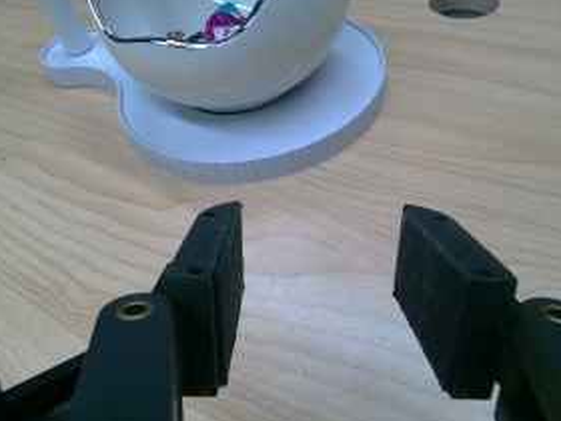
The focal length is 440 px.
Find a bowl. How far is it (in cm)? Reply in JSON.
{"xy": [219, 45], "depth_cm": 18.9}
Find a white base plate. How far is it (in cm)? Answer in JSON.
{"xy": [255, 145], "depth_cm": 22.9}
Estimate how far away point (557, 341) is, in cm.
6.3
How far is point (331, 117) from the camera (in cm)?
23.6
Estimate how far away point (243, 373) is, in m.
0.169
